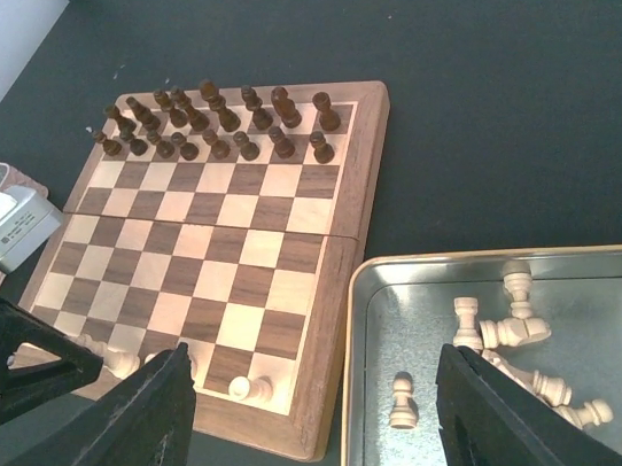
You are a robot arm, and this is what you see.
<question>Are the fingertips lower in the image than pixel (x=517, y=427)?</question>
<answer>No.</answer>
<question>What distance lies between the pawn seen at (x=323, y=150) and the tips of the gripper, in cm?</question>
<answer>26.1cm.</answer>
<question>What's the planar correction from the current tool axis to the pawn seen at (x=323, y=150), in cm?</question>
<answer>Right by 0.9cm / down by 3.4cm.</answer>
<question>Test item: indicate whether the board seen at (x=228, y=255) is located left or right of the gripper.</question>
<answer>Left.</answer>
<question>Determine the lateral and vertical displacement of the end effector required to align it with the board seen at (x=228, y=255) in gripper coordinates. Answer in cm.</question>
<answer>Left by 6.2cm / down by 10.4cm.</answer>
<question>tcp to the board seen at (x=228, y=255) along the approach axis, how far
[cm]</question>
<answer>22.0cm.</answer>
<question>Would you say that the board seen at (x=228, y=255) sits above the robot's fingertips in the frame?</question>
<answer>Yes.</answer>
